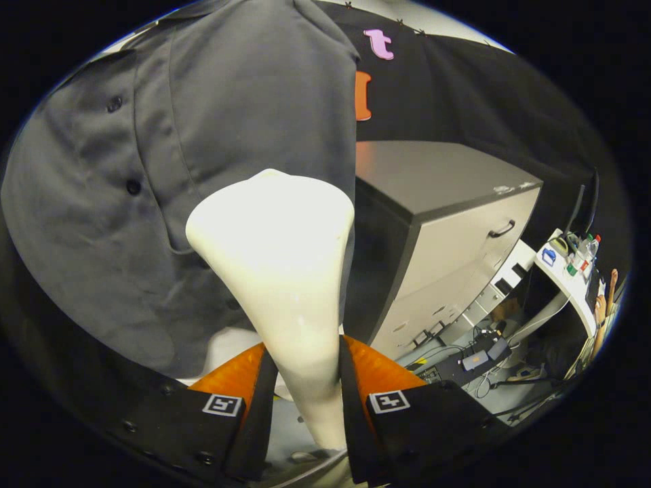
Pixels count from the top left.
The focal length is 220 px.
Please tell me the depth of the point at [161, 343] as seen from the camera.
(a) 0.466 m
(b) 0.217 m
(b)

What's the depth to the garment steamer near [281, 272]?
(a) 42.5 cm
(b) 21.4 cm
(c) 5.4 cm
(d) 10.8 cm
(d)

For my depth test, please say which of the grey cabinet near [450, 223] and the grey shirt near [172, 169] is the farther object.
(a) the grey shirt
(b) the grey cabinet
(b)

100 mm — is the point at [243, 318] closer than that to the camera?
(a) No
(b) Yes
(a)

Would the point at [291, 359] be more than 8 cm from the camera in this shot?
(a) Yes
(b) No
(a)

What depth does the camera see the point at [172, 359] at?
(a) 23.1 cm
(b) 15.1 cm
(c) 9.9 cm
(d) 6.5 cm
(a)

